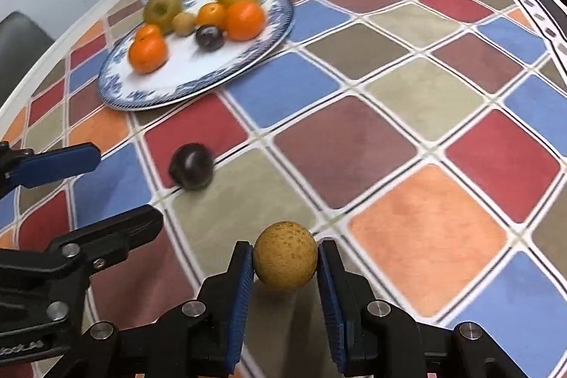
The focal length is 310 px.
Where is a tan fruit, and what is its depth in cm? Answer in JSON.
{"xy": [286, 256], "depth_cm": 10.8}
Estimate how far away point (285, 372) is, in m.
0.122
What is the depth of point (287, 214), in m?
0.169
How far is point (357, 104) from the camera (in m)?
0.207
